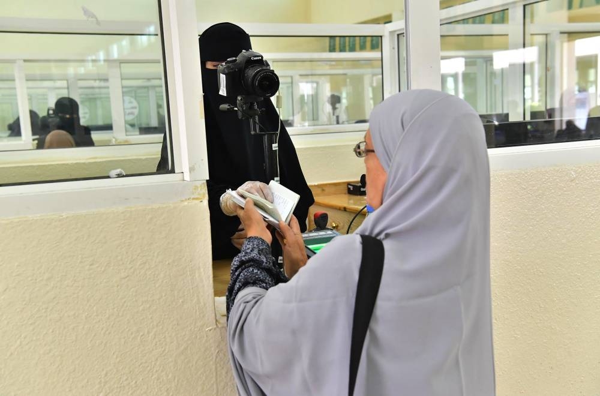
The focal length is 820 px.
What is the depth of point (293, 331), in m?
1.629
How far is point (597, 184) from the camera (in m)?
2.463
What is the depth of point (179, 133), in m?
1.938
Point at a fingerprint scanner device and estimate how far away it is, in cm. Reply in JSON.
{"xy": [317, 240], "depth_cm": 220.2}
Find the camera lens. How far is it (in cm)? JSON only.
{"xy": [261, 81], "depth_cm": 200.3}
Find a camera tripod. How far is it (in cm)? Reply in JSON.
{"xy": [267, 137], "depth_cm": 213.4}
